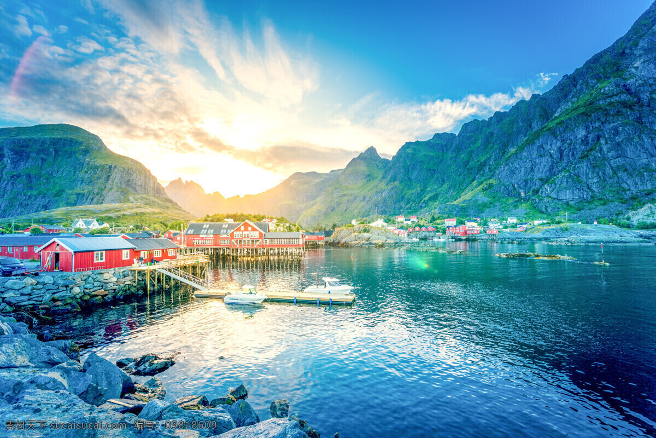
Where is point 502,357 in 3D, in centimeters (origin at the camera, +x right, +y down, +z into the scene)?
(1464, 1161, 2467)

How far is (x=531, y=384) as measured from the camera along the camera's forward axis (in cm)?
2025

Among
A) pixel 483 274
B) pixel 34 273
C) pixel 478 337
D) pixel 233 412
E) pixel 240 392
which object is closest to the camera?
pixel 233 412

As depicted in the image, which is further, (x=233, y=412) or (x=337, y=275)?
(x=337, y=275)

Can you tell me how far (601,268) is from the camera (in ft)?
227

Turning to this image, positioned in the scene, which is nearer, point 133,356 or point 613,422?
point 613,422

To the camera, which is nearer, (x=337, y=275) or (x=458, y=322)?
(x=458, y=322)

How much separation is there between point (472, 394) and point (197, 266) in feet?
192

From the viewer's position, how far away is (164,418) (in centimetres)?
1200

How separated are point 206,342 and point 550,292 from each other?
169 ft

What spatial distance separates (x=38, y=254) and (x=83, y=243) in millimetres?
22584

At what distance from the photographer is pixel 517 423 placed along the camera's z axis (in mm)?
16281

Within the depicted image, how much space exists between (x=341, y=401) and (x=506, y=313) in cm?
2822

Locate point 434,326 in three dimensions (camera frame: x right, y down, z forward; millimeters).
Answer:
(11941, 12002, 32781)

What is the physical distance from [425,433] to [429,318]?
2121 cm

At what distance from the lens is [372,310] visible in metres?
39.7

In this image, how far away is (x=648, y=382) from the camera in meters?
19.8

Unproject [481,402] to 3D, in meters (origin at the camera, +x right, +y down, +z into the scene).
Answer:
(9.57, 11.41, 18.25)

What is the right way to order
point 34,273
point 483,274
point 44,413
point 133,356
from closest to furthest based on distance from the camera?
point 44,413
point 133,356
point 34,273
point 483,274

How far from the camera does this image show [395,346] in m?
27.4

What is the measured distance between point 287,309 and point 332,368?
59.2 feet

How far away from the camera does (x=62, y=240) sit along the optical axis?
41969mm

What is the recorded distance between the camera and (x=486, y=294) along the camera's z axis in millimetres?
47656
